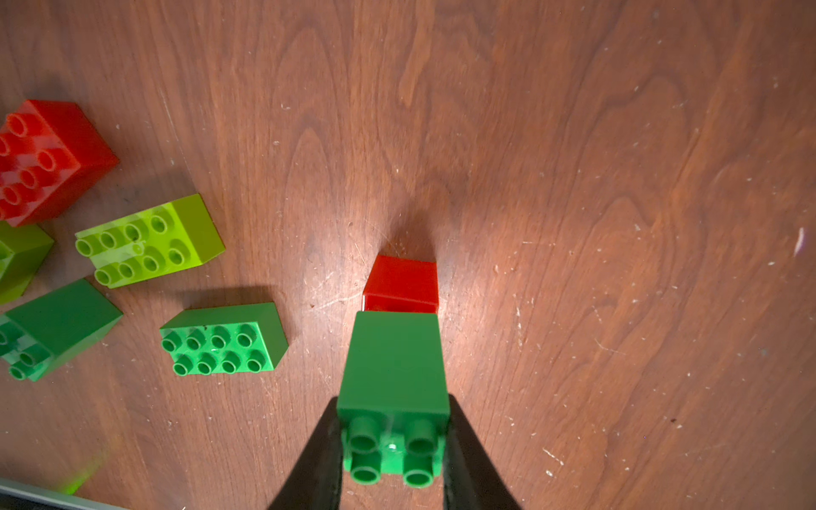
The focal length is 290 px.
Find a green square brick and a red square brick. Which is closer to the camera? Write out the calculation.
Green square brick: pixel (395, 363), depth ≈ 9.3 cm
Red square brick: pixel (401, 277), depth ≈ 13.2 cm
Depths: 9.3 < 13.2
Closer to the camera: green square brick
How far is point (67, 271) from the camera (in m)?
0.179
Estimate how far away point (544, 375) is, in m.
0.168
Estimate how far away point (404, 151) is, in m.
0.133
